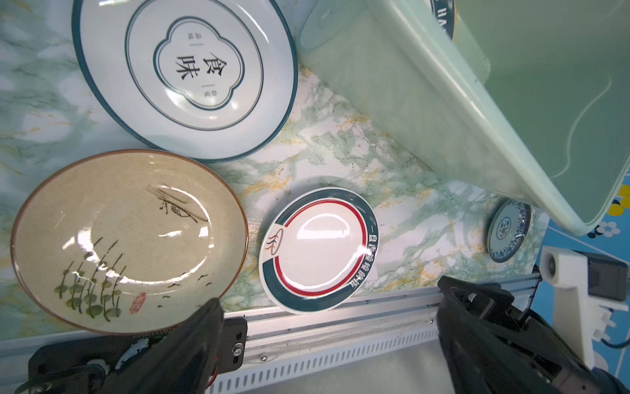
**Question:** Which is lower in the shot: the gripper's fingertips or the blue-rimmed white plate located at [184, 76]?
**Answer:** the gripper's fingertips

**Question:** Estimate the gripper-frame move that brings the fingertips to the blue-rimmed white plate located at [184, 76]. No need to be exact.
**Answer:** left: 14 cm, then up: 8 cm, then forward: 18 cm

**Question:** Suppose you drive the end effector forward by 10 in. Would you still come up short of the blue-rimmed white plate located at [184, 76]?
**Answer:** nope

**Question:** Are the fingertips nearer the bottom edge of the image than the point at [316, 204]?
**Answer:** yep

